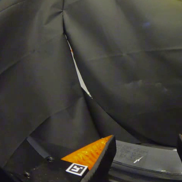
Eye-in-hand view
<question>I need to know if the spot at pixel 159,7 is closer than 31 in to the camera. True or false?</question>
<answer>True.</answer>
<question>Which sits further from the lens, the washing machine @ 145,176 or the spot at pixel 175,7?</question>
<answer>spot at pixel 175,7</answer>
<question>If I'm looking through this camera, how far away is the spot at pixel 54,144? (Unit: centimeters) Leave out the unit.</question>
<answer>64.6</answer>
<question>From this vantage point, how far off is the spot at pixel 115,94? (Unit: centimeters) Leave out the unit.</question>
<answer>65.3</answer>
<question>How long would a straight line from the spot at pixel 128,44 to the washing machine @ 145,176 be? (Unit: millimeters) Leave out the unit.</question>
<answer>562</answer>
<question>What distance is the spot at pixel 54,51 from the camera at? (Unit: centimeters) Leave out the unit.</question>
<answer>56.3</answer>
